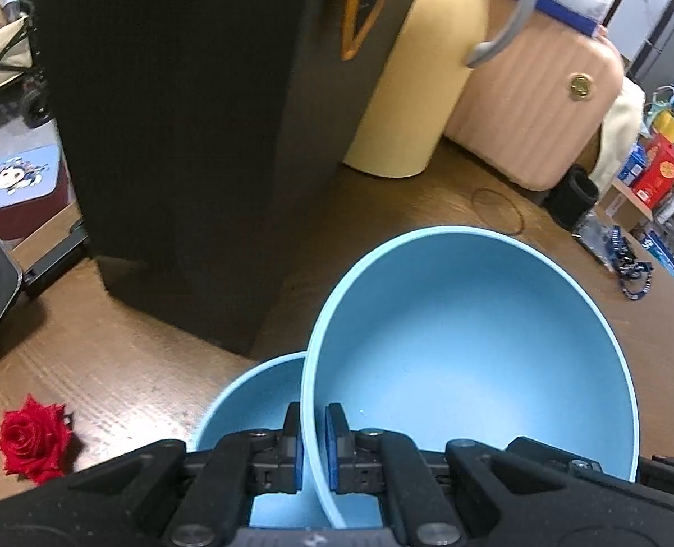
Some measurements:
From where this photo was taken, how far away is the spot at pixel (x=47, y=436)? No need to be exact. About 21 cm.
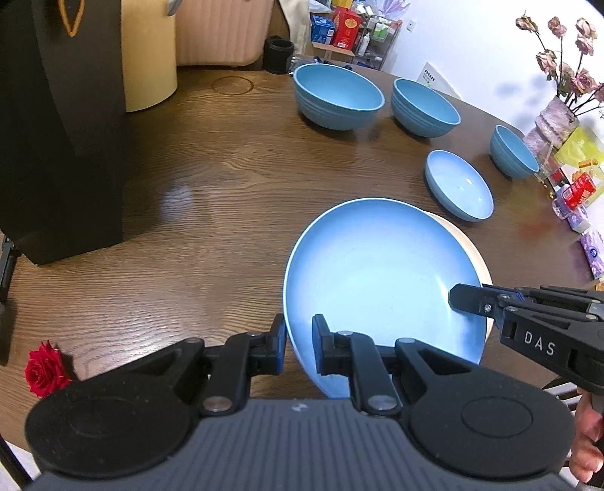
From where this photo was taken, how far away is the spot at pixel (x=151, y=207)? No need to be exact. About 30 cm.
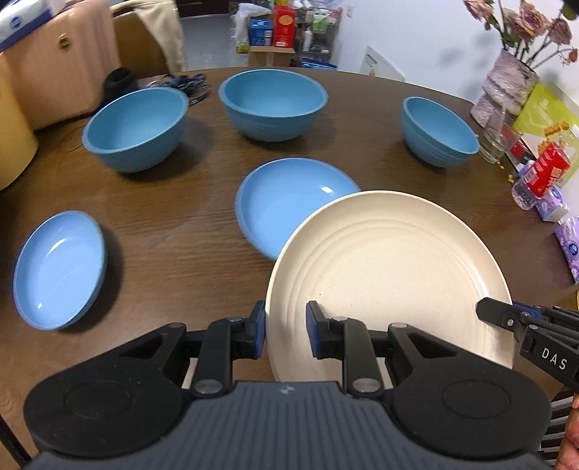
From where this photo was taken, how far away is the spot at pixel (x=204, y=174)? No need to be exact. About 34 cm.
